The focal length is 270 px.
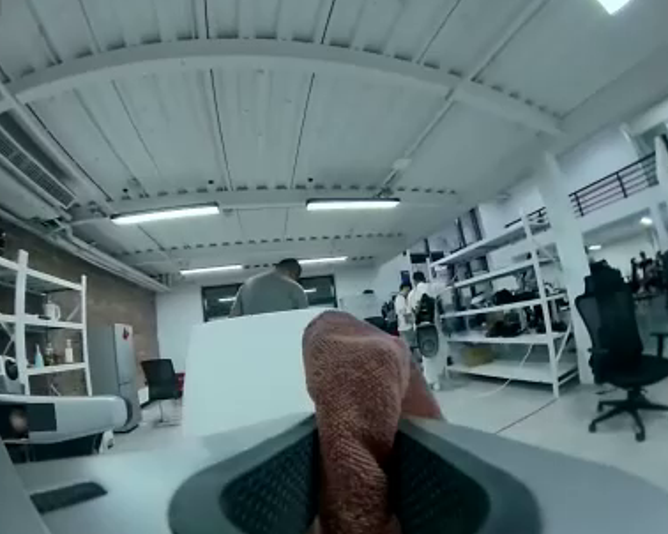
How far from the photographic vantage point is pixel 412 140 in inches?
104.52

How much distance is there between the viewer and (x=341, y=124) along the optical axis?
7.712 ft

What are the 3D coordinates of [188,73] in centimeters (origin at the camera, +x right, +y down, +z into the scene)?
(-105.1, -137.8, 157.4)

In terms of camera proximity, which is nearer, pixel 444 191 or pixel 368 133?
pixel 368 133

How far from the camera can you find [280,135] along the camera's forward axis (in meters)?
2.398

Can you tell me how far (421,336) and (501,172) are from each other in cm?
244.6

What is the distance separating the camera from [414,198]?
3763mm

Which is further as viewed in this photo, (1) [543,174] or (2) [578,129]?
(1) [543,174]

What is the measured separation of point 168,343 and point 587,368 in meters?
6.830

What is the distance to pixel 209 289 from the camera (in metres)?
5.185

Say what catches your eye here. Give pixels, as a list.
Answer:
- cloth (359, 531)
- black office chair (621, 354)
- shade (241, 361)

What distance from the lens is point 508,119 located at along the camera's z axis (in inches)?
88.84

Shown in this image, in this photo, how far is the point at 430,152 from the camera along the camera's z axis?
9.400 feet

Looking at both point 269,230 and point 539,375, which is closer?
point 539,375

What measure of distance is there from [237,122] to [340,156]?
1.138 m

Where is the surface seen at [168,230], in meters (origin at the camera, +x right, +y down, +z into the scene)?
(-2.595, -0.588, 3.881)

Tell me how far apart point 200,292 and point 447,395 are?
4899mm

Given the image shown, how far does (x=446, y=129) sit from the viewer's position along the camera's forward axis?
247.1 cm
